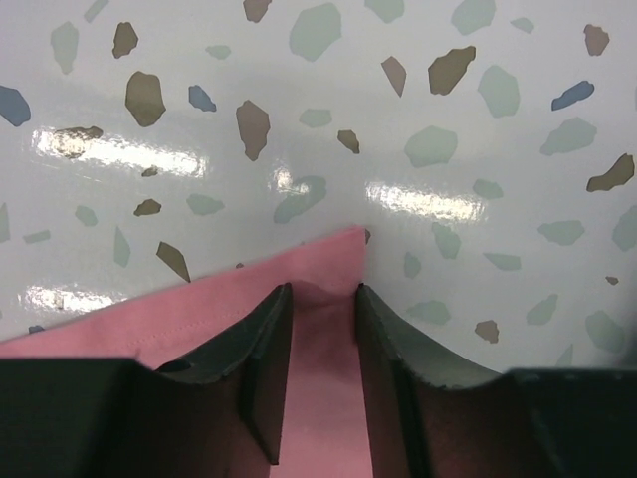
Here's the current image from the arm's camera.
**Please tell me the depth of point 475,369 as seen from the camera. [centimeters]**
3.9 centimeters

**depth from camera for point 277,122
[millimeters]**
143 millimeters

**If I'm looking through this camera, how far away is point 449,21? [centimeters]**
13.7 centimeters

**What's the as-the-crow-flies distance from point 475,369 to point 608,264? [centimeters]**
14.9 centimeters

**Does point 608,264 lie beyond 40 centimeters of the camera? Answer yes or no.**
no

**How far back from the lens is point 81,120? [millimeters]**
142 millimeters

